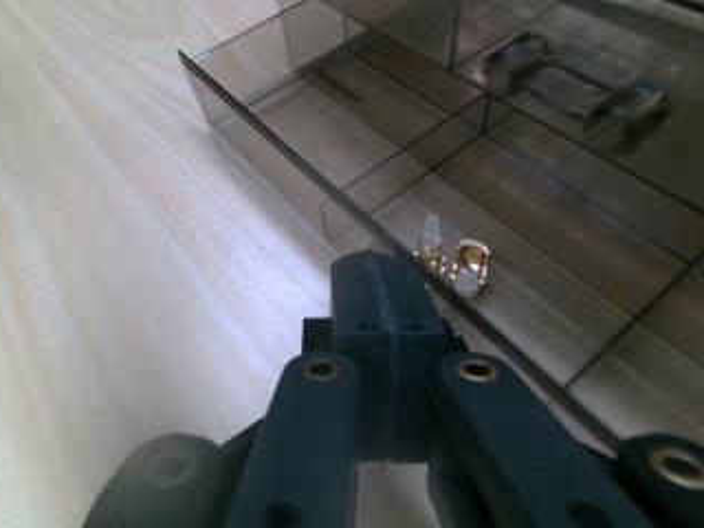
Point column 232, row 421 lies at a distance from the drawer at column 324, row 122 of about 11.0 centimetres.
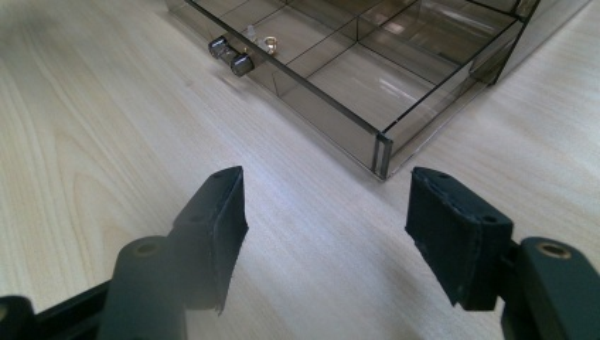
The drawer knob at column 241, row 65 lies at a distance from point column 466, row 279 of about 15.0 centimetres.
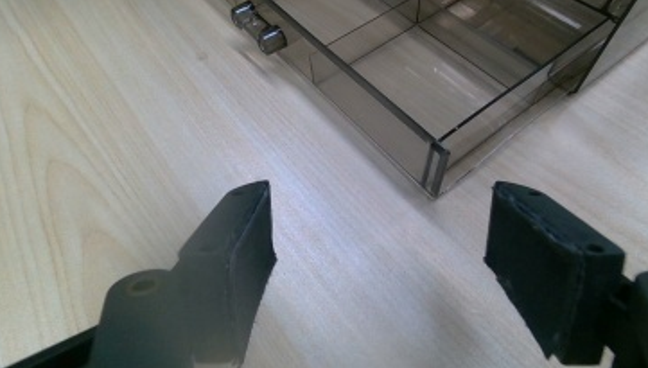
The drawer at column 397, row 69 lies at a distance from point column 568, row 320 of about 14.2 centimetres.
